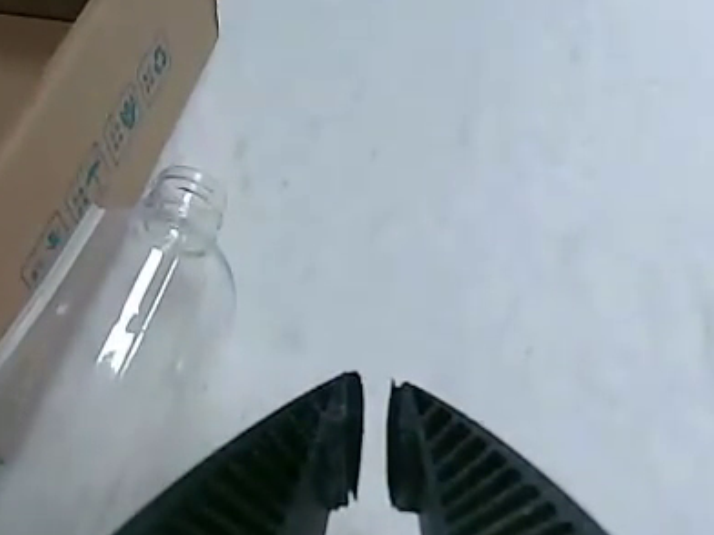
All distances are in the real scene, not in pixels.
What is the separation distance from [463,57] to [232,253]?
0.325 feet

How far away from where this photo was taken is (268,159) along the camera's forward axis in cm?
23.2

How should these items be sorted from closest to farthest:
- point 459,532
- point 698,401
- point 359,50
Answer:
point 459,532 → point 698,401 → point 359,50

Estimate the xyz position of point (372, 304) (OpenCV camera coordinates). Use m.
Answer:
(0.004, 0.009, 0.202)

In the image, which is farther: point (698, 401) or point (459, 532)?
point (698, 401)

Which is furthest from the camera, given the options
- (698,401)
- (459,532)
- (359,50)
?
(359,50)

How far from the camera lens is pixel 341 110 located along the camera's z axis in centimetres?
24.3

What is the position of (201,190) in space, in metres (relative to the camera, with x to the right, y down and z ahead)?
(-0.041, -0.020, 0.224)

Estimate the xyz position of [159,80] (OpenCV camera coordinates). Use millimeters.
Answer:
(-52, -49, 224)

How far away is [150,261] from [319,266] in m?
0.042

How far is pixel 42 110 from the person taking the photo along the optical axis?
0.582 feet

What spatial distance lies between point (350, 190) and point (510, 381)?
7.1cm

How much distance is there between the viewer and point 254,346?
7.74 inches

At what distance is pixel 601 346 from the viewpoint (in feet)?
0.627

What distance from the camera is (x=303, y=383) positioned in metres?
0.190

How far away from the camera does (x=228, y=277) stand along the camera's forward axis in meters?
0.209

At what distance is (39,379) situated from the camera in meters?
0.188

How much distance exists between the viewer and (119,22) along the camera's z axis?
0.202m

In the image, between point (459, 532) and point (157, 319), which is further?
point (157, 319)

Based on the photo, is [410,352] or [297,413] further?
[410,352]

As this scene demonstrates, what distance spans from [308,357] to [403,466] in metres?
0.073

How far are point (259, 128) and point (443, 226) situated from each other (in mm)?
63

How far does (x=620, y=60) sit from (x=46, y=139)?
0.556 feet
